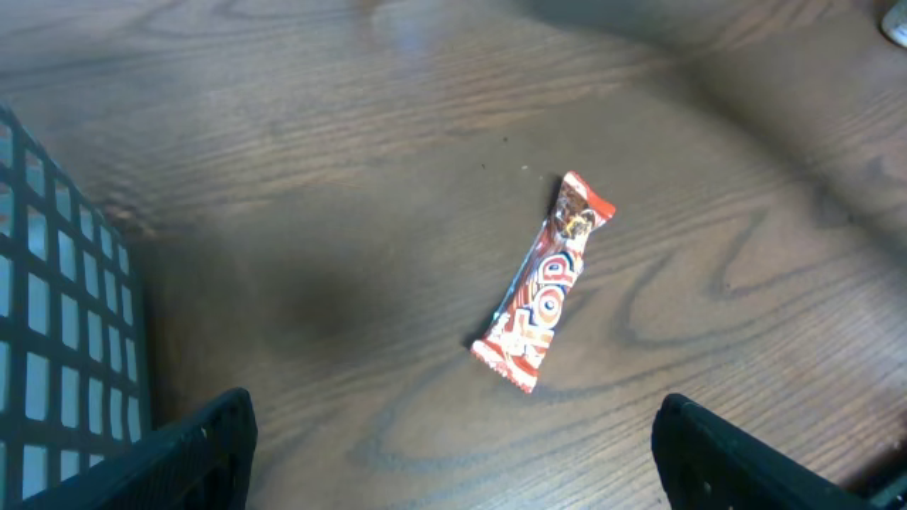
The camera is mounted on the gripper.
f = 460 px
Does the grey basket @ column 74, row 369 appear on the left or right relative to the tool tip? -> Should be left.
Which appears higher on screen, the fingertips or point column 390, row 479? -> In the photo, the fingertips appear higher than point column 390, row 479.
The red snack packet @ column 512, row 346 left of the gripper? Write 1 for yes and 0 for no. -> 0
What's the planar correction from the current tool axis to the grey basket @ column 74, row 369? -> To center the grey basket @ column 74, row 369 on the tool axis, the gripper moves 17.4 centimeters to the left and 6.5 centimeters down.
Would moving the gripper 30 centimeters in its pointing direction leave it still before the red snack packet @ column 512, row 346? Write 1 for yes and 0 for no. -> 0
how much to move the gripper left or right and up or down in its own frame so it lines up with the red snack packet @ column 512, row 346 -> It's 4.1 centimeters to the right and 13.8 centimeters down in the gripper's frame.
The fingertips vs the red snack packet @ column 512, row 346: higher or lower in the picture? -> The fingertips are lower in the picture.
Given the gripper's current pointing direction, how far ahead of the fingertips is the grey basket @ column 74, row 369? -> 9.2 centimeters ahead.
